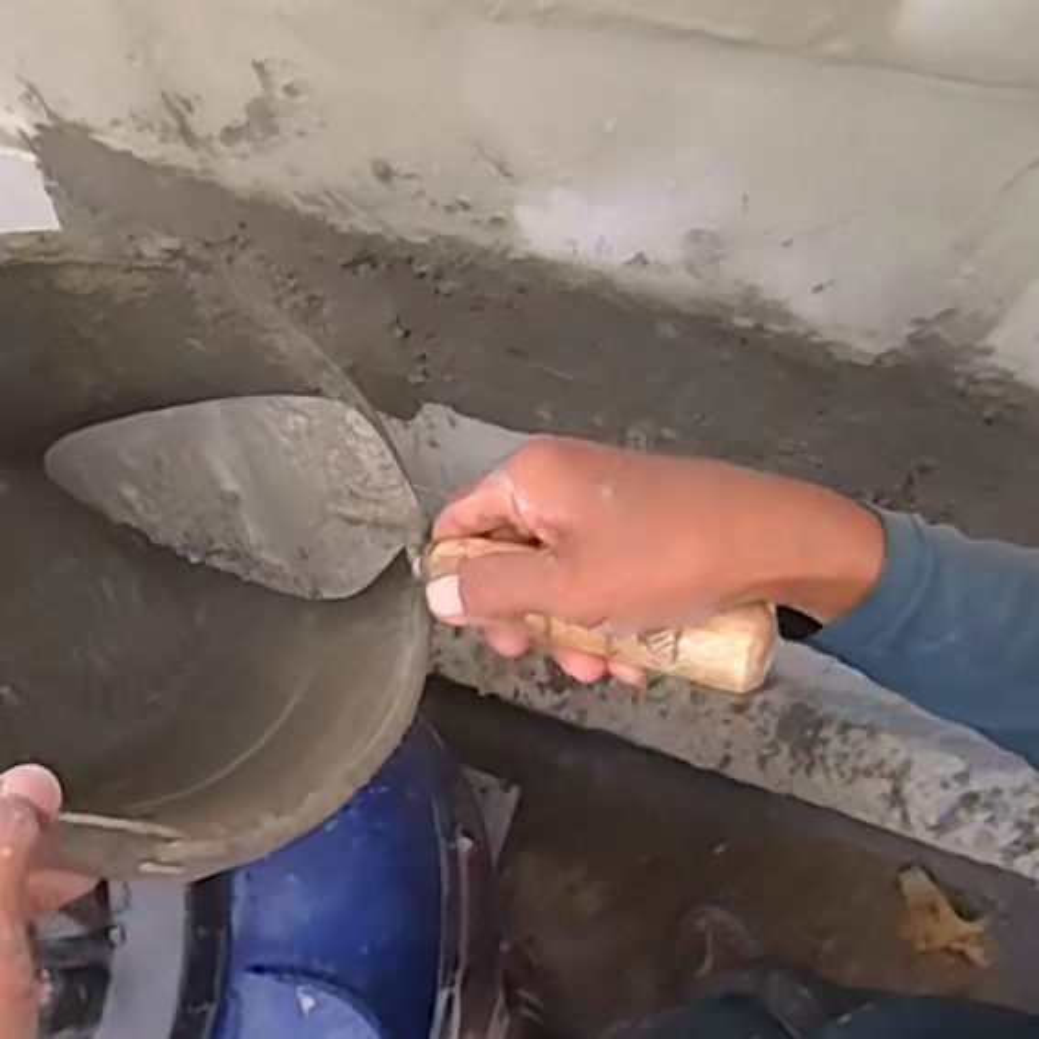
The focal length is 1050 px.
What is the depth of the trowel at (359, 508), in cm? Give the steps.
Opposite edges: (83, 428), (764, 680)
Actual size ≈ 29.6 cm
Size in pixels = √((764 - 83)² + (680 - 428)²) = 726 px
Distance = focal length × actual size / size in pixels = 1050 × 29.6 / 726 = 42.8 cm
